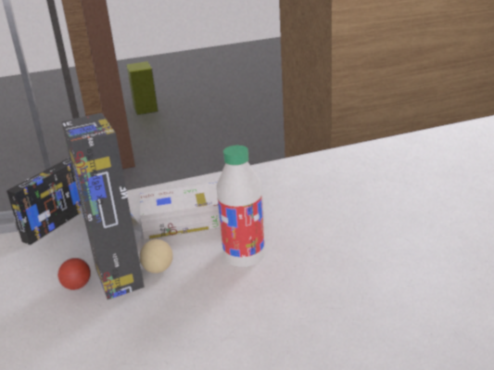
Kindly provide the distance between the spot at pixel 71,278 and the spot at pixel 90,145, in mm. 186
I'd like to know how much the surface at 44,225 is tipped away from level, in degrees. 90
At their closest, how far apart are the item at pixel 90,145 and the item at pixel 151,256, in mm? 5
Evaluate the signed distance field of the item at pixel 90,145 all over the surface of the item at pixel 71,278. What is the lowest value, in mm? 8
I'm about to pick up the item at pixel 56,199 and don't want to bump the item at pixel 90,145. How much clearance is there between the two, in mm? 128
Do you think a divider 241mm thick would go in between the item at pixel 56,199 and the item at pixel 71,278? nope
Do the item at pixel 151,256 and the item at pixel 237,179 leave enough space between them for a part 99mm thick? nope
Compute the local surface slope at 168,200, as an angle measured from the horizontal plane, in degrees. 0
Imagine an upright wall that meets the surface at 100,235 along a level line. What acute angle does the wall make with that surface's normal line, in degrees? 90
